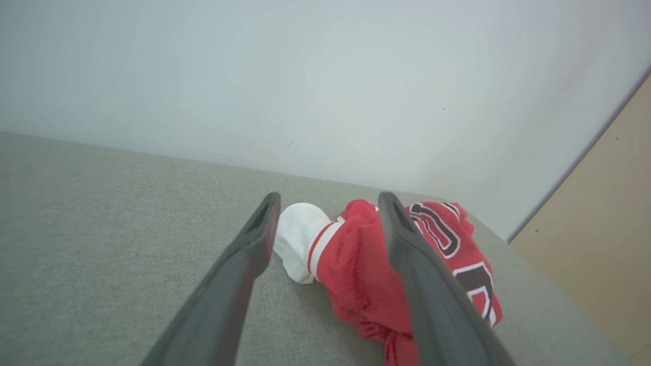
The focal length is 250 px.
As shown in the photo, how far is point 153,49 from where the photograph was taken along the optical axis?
40.1 cm

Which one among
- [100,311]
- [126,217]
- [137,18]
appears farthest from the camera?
[137,18]

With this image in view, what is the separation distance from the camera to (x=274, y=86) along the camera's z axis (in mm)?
501

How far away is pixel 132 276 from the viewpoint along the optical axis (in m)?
0.18

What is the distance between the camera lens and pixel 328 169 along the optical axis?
25.62 inches

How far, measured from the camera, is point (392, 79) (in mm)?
581

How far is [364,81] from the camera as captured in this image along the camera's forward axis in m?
0.56

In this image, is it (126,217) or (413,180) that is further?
(413,180)

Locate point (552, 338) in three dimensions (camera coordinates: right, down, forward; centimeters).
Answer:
(31.9, 20.1, 32.9)

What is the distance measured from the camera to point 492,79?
676mm

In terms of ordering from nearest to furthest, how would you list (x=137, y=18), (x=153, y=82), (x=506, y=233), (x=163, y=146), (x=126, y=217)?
(x=126, y=217) < (x=137, y=18) < (x=153, y=82) < (x=163, y=146) < (x=506, y=233)

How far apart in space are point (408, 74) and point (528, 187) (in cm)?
85.1

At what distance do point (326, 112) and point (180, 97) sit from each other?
0.974 feet

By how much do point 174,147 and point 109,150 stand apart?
7.51 inches

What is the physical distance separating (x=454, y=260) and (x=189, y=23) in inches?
20.38

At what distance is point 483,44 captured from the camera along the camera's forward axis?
609mm

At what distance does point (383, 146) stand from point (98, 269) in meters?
0.62

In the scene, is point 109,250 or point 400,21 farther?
point 400,21

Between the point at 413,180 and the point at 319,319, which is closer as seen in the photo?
the point at 319,319

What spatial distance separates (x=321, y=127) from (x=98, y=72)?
0.42m

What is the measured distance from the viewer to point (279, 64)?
48.3cm

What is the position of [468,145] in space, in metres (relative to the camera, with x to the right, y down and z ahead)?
(0.456, -0.163, 0.781)

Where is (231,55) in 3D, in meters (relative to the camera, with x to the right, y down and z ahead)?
(-0.174, -0.259, 0.447)
